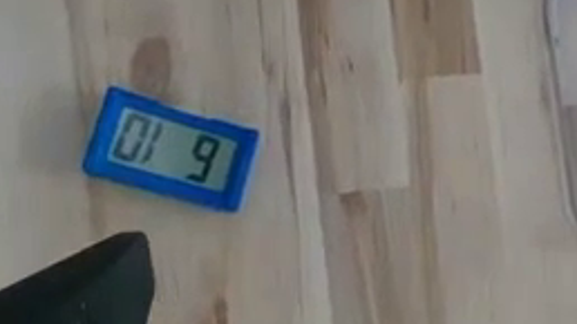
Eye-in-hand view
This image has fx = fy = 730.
is a 0.8 in opening between the fingers wide enough for the small blue clock? Format: JSON
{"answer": false}

which way must the small blue clock travel sideways to end up centred in the photo? Format: JSON
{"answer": "right"}

